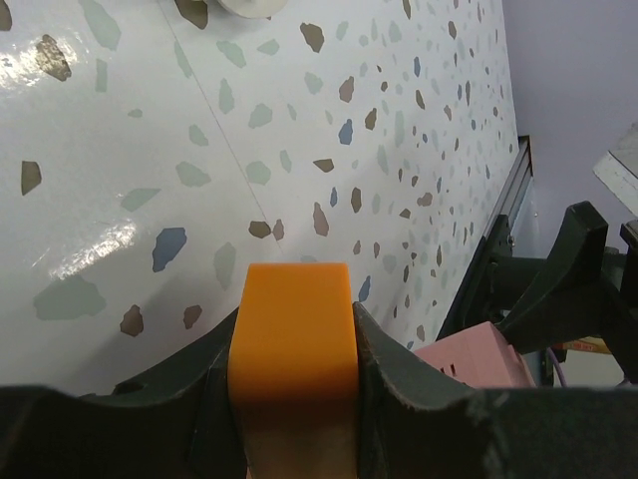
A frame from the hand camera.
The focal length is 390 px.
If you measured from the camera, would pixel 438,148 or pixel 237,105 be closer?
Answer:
pixel 237,105
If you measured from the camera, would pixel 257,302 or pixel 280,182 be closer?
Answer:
pixel 257,302
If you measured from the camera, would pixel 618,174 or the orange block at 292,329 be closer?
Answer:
the orange block at 292,329
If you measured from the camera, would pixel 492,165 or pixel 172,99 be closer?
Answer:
pixel 172,99
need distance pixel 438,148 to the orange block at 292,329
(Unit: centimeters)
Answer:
30 centimetres
